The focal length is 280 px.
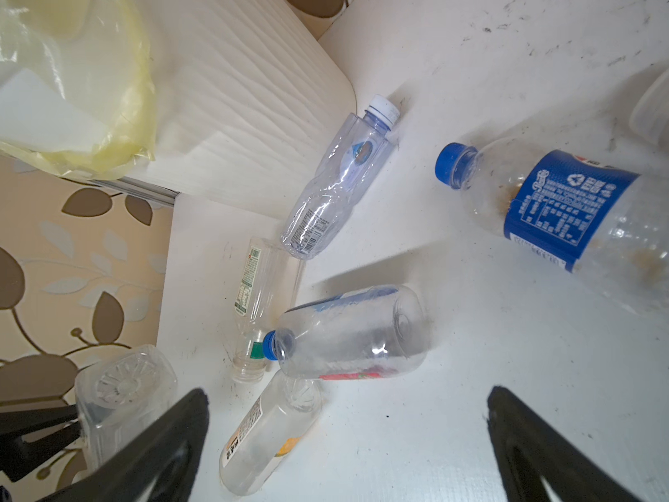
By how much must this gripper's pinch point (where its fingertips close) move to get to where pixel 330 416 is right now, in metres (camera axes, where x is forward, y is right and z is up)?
(0.193, -0.008, -0.108)

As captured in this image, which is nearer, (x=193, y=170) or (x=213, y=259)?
(x=193, y=170)

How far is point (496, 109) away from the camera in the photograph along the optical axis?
234 millimetres

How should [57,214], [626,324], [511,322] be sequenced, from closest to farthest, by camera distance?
[626,324]
[511,322]
[57,214]

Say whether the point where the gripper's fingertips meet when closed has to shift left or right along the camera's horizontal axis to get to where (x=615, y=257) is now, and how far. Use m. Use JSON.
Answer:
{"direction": "right", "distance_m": 0.132}

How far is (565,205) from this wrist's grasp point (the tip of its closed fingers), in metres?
0.144

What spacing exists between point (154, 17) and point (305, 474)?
38.8 cm

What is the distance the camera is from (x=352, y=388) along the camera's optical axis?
0.277 meters

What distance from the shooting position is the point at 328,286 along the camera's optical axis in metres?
0.329

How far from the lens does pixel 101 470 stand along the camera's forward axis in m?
0.065

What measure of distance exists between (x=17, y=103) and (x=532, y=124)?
35.2 cm

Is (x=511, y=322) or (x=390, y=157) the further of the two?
(x=390, y=157)

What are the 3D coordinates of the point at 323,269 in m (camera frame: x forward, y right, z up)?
(0.339, -0.012, -0.021)

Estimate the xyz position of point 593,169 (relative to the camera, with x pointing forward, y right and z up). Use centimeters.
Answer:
(14.1, 13.6, 4.0)

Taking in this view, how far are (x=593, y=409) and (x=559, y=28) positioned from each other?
259mm

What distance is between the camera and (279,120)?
278 mm

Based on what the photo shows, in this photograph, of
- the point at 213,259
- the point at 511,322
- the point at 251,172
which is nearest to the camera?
the point at 511,322

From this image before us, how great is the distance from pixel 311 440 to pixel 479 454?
17.0 centimetres

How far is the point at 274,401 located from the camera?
0.930ft

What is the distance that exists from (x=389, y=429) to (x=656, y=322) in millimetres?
194

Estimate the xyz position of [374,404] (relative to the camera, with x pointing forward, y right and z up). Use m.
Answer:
(0.259, 0.037, -0.131)

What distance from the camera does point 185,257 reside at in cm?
66.3

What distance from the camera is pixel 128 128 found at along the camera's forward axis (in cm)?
20.5

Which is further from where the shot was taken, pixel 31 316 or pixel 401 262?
pixel 31 316

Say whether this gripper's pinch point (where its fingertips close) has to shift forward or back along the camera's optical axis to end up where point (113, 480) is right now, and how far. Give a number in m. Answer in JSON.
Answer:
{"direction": "back", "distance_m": 0.033}

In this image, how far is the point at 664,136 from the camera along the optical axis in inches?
5.52

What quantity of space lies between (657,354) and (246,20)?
1.172 feet
